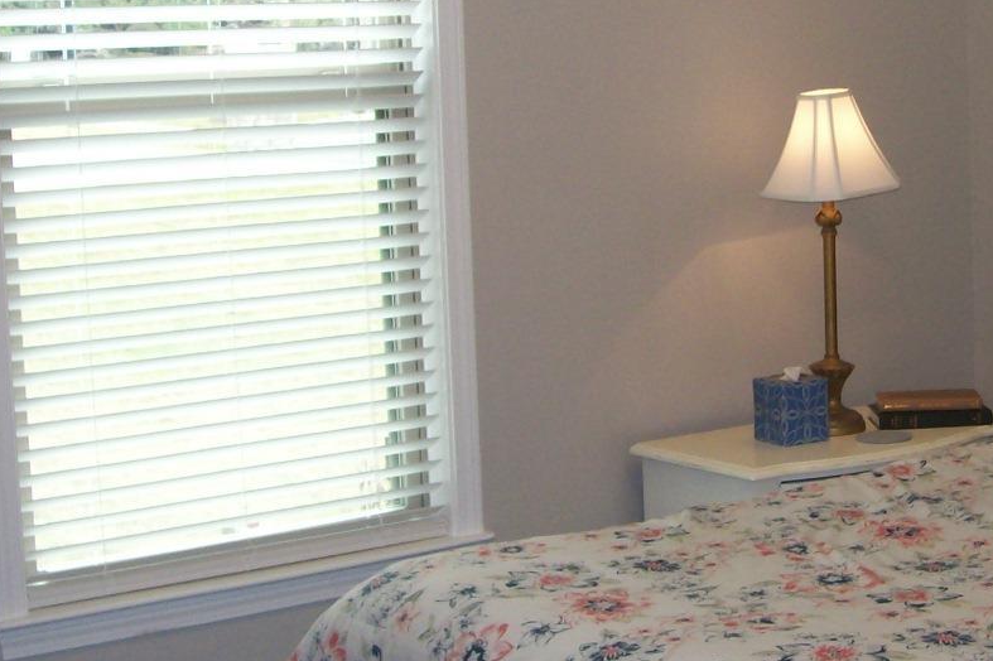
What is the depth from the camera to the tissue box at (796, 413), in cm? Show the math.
Edge pixels: (753, 408), (829, 408)
True size parallel to the image plane: about 15.3 cm
Apparent size = 829 - 753 = 76 px
Focal length: about 2100 px
Depth = focal length * true size / apparent size = 2100 * 15.3 / 76 = 422.8 cm
